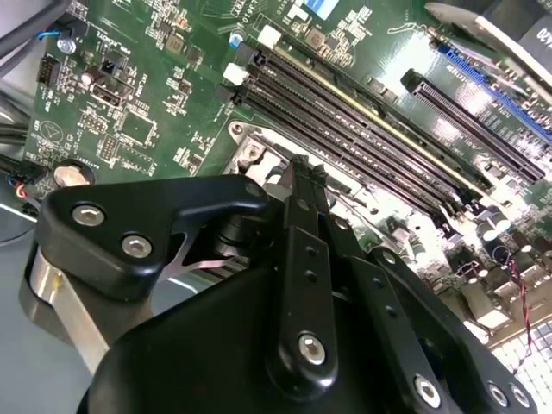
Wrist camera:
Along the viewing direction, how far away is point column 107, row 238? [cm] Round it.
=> around 7cm
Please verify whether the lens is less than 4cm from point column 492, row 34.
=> nope
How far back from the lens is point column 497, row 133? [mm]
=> around 173mm
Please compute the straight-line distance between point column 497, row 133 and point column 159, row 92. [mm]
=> around 173mm
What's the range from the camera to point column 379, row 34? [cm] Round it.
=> around 15cm
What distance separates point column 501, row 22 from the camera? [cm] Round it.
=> around 9cm
